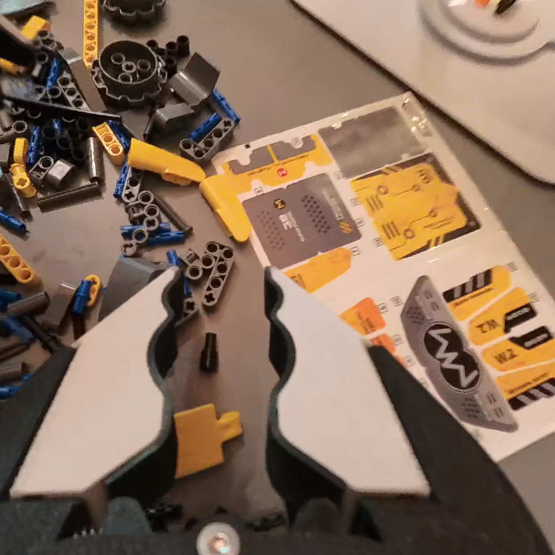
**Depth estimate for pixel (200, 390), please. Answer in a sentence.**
The distance from the camera to pixel (200, 390) is 15.9 cm.

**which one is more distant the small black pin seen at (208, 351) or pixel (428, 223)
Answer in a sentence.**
Between the small black pin seen at (208, 351) and pixel (428, 223), the object deeper in the scene is pixel (428, 223).

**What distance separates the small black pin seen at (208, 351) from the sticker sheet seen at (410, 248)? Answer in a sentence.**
Measured in 3D, the distance from the small black pin seen at (208, 351) to the sticker sheet seen at (410, 248) is 11.8 cm.

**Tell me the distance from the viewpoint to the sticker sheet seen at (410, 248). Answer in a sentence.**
Measured from the camera, the sticker sheet seen at (410, 248) is 20.6 cm away.

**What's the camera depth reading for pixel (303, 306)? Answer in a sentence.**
Pixel (303, 306) sits 11.3 cm from the camera.

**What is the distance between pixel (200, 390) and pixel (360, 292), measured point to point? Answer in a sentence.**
As the crow flies, pixel (200, 390) to pixel (360, 292) is 9.1 cm.

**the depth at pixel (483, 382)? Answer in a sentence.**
Pixel (483, 382) appears at a camera distance of 18.6 cm.

